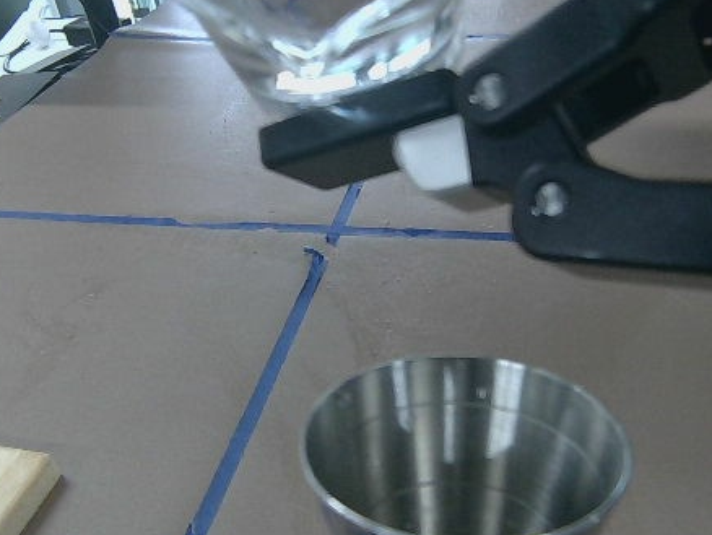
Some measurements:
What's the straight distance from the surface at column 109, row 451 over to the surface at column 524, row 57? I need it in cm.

36.7

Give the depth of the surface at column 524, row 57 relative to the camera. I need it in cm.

11.1

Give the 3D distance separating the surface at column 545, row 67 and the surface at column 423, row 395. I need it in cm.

10.5

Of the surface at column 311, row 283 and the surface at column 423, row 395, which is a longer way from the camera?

surface at column 311, row 283

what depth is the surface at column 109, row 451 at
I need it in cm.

41.5

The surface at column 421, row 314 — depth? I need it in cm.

47.7

